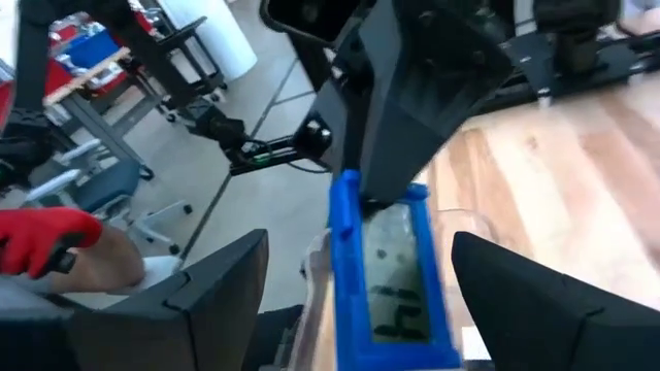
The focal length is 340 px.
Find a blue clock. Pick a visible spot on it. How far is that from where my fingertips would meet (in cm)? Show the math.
Where the fingertips would meet: pixel (362, 245), depth ≈ 10.9 cm
Blue clock: pixel (393, 335), depth ≈ 9.8 cm
Forward = object depth - fingertip depth = 9.8 - 10.9 = -1.1 cm
Right of the fingertips ≈ 0.8 cm
Down from the fingertips ≈ 2.5 cm
Total distance = sqrt(forward^2 + right^2 + down^2) = sqrt((-1.1)^2 + 0.8^2 + 2.5^2) = 2.8 cm
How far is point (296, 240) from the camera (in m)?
1.81
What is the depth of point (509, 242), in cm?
36.1
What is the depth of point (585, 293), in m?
0.07
